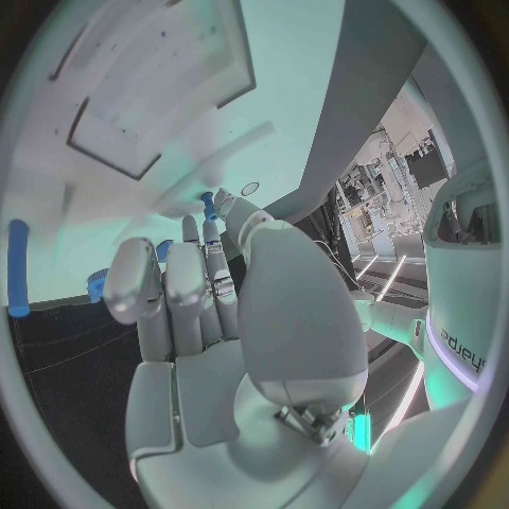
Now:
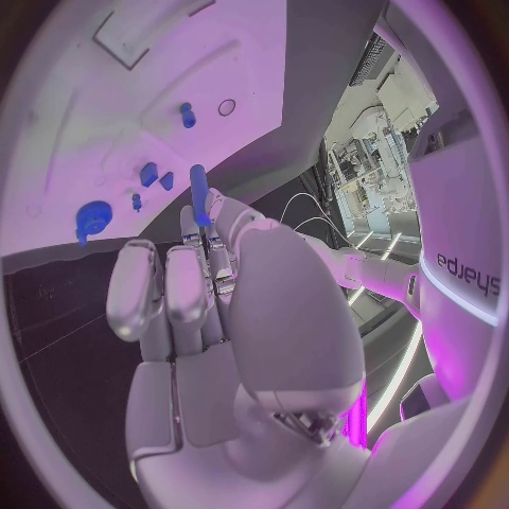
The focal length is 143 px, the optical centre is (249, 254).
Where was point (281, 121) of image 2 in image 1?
[299, 184]
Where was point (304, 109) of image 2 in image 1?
[323, 170]
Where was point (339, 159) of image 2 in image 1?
[343, 185]
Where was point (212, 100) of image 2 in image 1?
[236, 183]
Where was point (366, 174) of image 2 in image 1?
[370, 199]
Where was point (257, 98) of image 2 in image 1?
[281, 172]
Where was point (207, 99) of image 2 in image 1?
[230, 183]
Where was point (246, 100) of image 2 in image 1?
[270, 176]
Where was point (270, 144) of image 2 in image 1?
[286, 202]
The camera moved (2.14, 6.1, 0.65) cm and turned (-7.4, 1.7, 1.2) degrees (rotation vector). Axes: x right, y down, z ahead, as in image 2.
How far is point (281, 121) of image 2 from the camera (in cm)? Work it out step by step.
In image 1: (299, 184)
Lens distortion: too large to triangulate
Estimated depth ≈ 20.8 cm
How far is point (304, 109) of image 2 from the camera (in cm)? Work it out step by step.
In image 1: (323, 170)
Lens distortion: too large to triangulate
Estimated depth ≈ 19.8 cm
